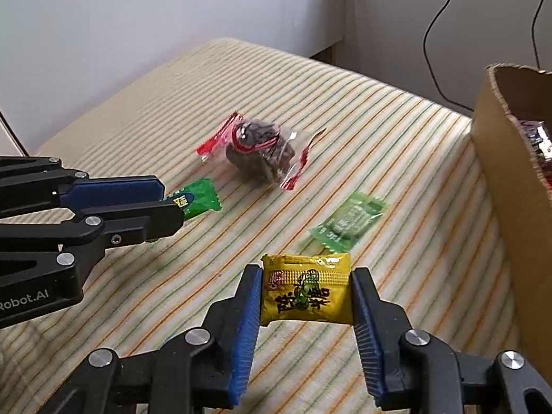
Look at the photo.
> Is the light green sachet at (347, 222) positioned nearer to the camera than the yellow wrapped candy at (306, 295), or farther away from it? Answer with closer or farther.
Farther
> Horizontally in the photo, is the path from the light green sachet at (347, 222) to the open cardboard box at (537, 198) to the right or to the left?
Right
> Estimate the width of the light green sachet at (347, 222): is it below 3.4 cm?
Yes
> So if the open cardboard box at (537, 198) were to go to where the yellow wrapped candy at (306, 295) is, what's that move in the camera's left/right, up/down and forward/back? Measure in centimeters.
Left: 10.8 cm, then down: 3.2 cm, then back: 1.8 cm
> In the picture, does the path from the yellow wrapped candy at (306, 295) to the light green sachet at (347, 222) go down or up?
Up
